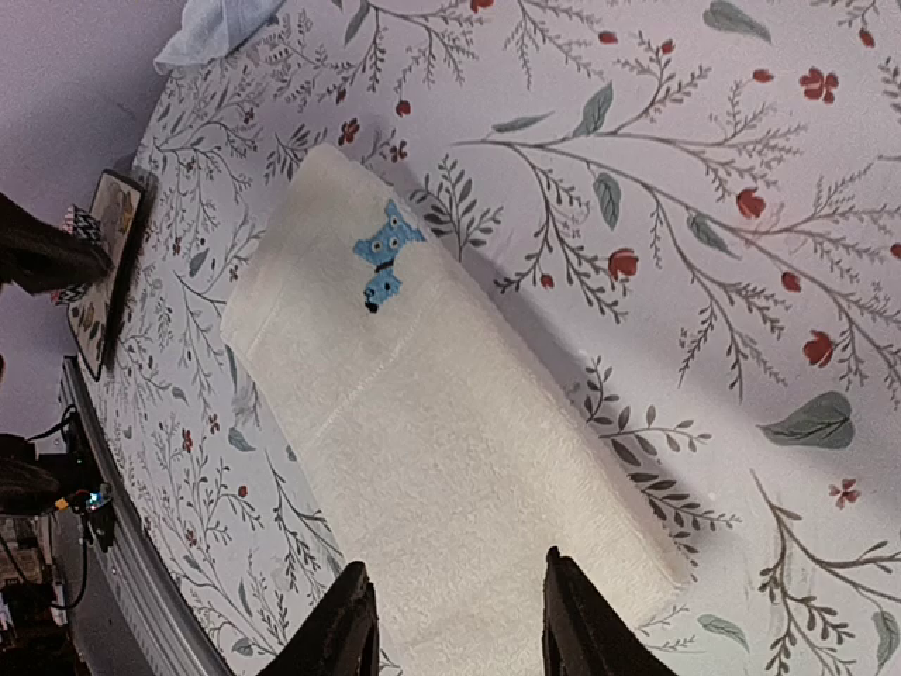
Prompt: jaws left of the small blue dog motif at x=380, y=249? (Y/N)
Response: N

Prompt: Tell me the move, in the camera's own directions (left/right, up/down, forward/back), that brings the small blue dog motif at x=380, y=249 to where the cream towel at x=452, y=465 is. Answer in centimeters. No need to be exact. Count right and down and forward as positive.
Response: [3, 9, -3]

